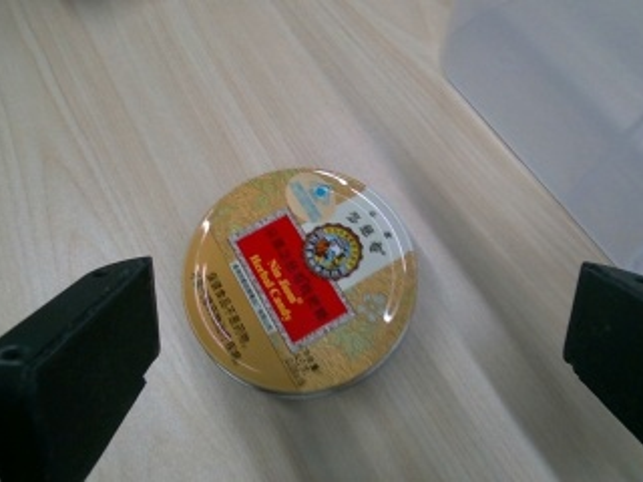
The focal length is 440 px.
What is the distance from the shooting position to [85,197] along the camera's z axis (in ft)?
0.551

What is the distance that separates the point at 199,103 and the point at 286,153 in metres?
0.046

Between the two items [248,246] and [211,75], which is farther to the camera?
[211,75]

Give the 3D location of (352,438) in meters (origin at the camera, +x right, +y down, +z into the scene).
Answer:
(0.009, 0.060, 0.133)

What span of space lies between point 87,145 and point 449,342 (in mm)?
160

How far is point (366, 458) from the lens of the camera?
13.1 cm

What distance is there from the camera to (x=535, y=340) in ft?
0.472

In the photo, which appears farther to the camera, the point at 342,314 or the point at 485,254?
the point at 485,254

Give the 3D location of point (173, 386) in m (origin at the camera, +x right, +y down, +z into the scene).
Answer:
(-0.048, 0.047, 0.140)

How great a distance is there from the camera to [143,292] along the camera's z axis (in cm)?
8.1

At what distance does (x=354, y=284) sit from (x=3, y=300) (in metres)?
0.125

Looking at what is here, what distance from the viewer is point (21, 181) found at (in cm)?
17.2

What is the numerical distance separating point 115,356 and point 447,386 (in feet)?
0.339

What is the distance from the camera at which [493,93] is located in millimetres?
184

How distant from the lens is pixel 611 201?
163 millimetres

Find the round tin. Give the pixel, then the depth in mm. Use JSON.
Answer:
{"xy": [300, 278], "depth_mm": 129}

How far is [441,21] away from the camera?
201 mm

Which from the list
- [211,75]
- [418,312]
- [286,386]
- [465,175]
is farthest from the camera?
[211,75]
